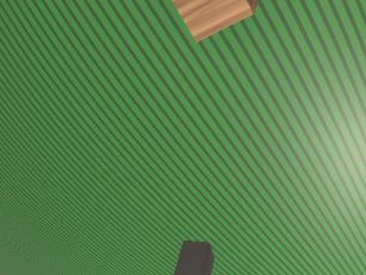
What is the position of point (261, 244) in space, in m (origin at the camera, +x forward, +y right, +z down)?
(0.344, 0.082, 0.119)

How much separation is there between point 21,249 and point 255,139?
0.46 m

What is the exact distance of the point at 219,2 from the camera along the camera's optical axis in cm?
17.3

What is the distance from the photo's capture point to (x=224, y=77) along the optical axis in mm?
239

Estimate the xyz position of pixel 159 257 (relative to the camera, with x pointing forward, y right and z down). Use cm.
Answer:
(40.6, -3.7, 15.0)

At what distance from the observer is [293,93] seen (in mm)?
231

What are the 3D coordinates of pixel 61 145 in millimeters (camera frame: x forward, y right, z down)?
(328, -127, 7)

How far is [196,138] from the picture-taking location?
279 mm

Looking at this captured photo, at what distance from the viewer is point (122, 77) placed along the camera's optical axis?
0.26 metres

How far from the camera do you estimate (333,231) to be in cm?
30.8

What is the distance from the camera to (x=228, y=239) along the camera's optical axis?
351mm

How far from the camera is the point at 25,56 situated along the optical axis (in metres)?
0.28

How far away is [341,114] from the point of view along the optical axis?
23.0cm
